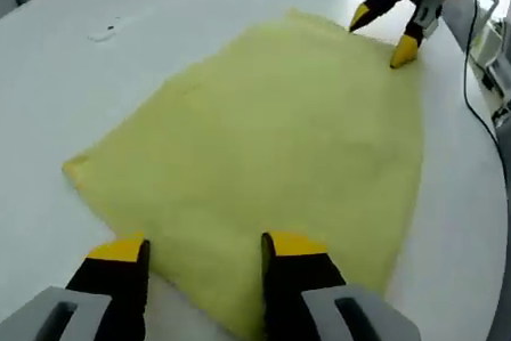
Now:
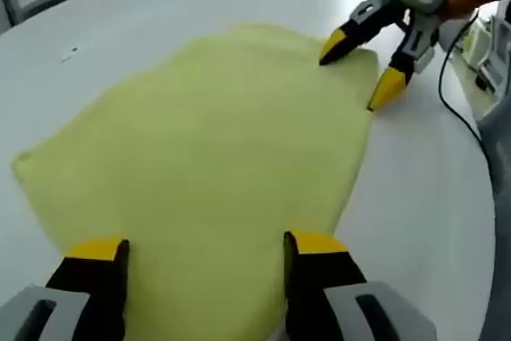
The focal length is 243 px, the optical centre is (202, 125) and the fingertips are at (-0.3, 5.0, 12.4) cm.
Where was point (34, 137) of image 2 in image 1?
[86, 137]
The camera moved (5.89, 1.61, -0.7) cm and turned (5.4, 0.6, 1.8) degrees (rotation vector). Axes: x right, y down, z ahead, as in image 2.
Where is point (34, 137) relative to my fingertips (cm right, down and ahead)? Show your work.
Same point in image 1: (86, 137)
Lens distortion: too large to triangulate
Estimated depth ~ 19.3 cm
Right of the camera ~ -16.2 cm
Down from the camera ~ 1.1 cm
Offset = (right, down, depth) - fingertips = (-16.2, 1.1, 19.3) - (-0.3, 5.0, 12.4) = (-15.9, -3.9, 6.9) cm
Between the fingers? no
